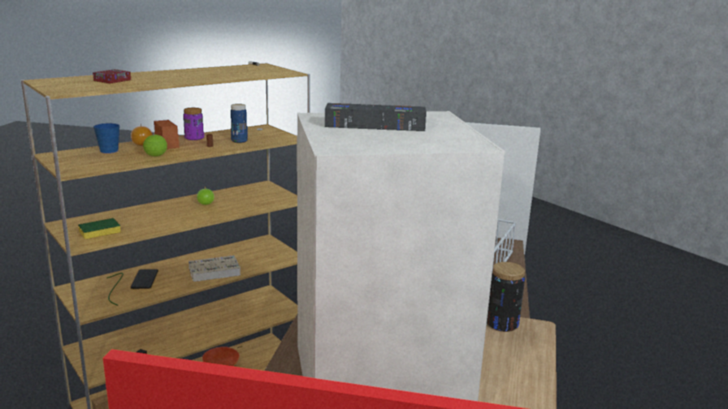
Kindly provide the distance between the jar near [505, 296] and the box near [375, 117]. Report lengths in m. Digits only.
0.60
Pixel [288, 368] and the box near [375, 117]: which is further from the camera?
pixel [288, 368]
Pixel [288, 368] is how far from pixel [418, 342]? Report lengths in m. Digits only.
0.36
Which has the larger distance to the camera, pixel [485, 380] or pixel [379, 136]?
pixel [485, 380]
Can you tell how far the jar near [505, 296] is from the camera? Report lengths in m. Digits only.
1.55
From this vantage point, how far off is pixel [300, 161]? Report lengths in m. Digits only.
1.29
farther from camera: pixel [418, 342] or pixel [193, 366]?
pixel [418, 342]
